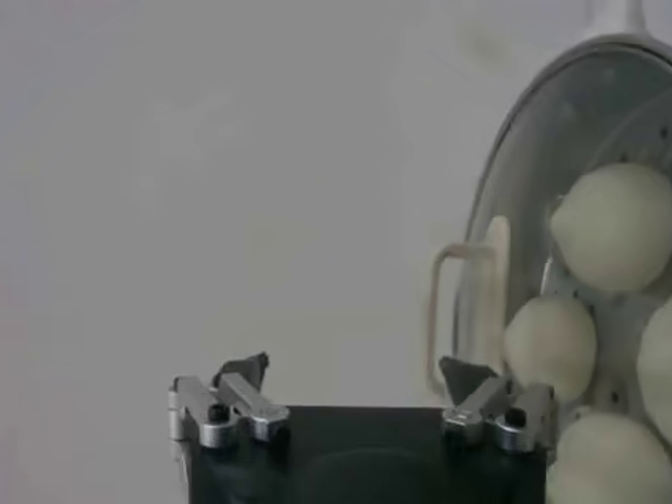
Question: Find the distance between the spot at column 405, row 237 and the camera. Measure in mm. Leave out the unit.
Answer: 585

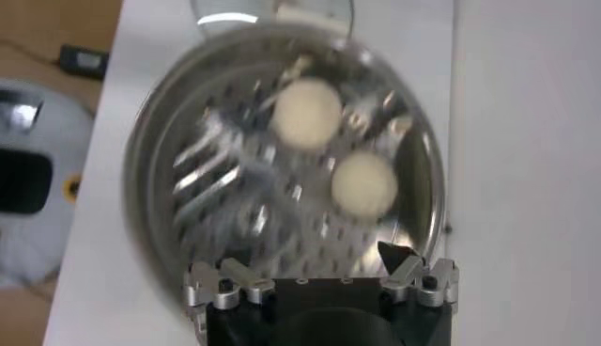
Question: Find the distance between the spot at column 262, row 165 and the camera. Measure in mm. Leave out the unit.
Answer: 339

